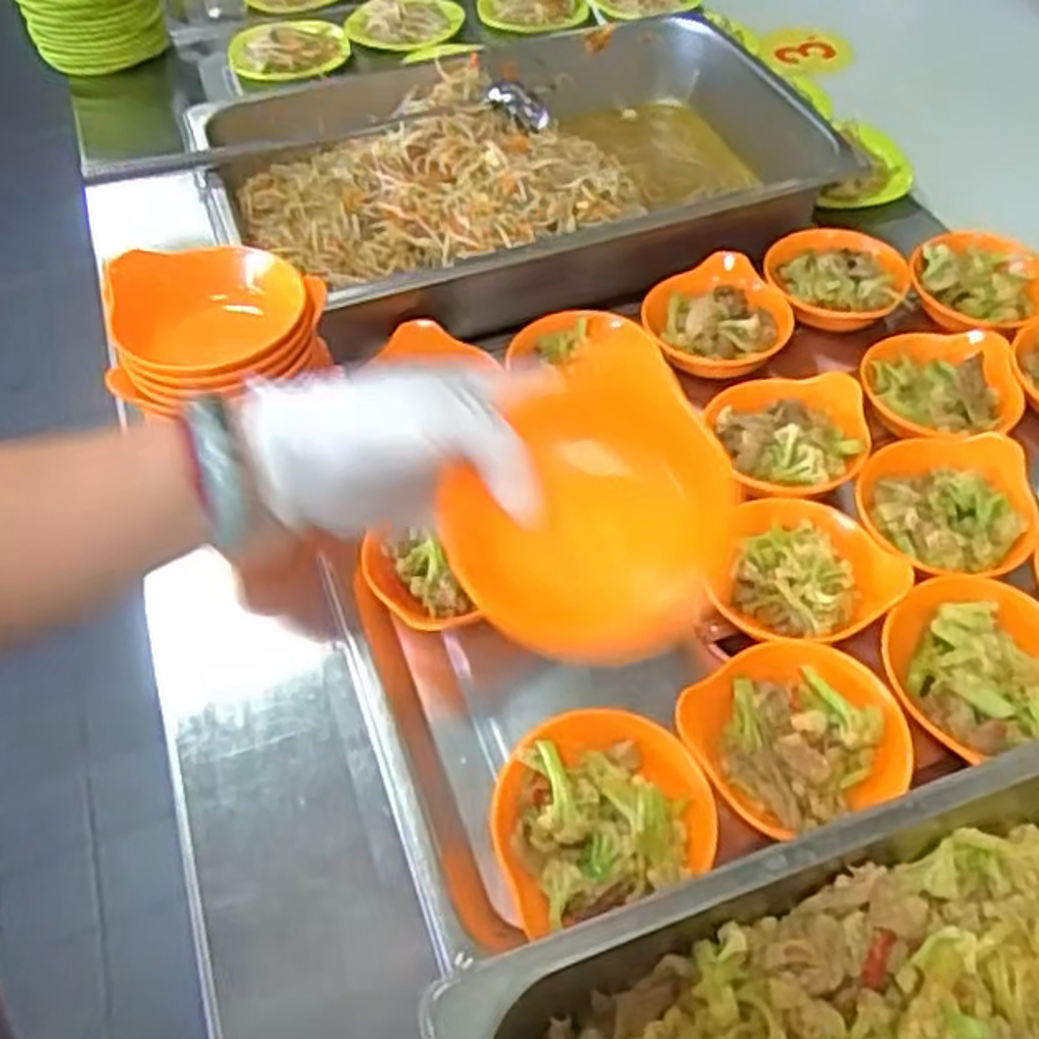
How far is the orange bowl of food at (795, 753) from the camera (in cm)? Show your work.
Edge pixels: (742, 650), (850, 814)
Actual span: about 11.3 cm
Span in pixels = sqrt((850 - 742)^2 + (814 - 650)^2) = 196 px
Focal length: about 1010 px
Distance from the camera = focal length * actual span / span in pixels = 1010 * 11.3 / 196 = 58.2 cm
